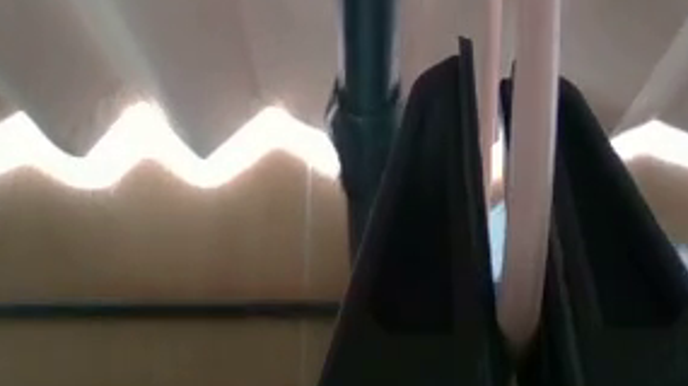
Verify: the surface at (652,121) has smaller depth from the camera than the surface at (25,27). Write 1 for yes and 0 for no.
0
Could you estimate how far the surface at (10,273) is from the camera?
Around 1085 millimetres
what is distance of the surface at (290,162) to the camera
Around 1116 millimetres
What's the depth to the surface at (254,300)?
Around 1078 millimetres
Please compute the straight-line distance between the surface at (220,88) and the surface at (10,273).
Around 366 millimetres
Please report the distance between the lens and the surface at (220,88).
Around 1015 millimetres
